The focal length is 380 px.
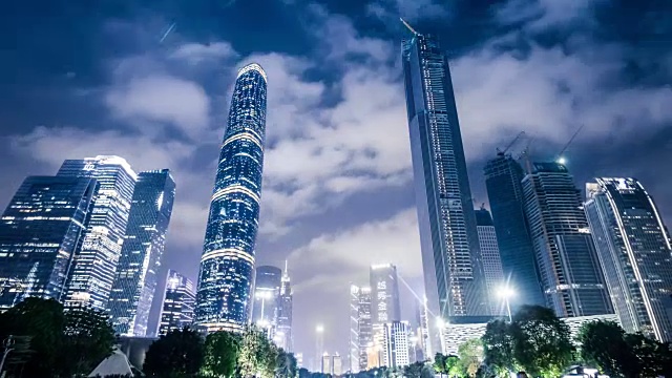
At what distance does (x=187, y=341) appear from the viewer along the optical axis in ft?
202

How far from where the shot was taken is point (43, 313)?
42406 mm

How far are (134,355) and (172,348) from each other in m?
18.7

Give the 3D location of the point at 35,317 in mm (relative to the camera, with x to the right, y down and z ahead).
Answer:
(-32398, 13853, 41281)

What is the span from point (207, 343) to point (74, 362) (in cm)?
2646

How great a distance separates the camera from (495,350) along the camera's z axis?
242 ft

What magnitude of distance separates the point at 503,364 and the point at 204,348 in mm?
54810

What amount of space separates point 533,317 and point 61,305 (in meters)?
69.8

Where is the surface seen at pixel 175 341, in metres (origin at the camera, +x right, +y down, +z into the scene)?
(-25.43, 24.26, 60.88)

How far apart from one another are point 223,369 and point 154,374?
425 inches

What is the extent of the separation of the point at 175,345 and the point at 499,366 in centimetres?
5892

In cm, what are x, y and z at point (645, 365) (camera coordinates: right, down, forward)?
(4003, 2291, 4962)

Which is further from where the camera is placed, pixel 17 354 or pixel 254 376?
pixel 254 376

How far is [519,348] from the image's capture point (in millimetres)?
61844

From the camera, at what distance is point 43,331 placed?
4056cm

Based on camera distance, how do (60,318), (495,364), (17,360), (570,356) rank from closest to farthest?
1. (17,360)
2. (60,318)
3. (570,356)
4. (495,364)

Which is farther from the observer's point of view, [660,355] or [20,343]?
[660,355]

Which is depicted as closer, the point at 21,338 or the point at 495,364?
the point at 21,338

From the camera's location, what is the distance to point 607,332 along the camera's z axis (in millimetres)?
54938

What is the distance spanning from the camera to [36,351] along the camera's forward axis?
3828 centimetres

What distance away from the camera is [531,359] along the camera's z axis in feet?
193

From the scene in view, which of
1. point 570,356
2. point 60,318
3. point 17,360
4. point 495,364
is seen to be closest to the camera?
point 17,360

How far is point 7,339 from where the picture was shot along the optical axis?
35156 mm
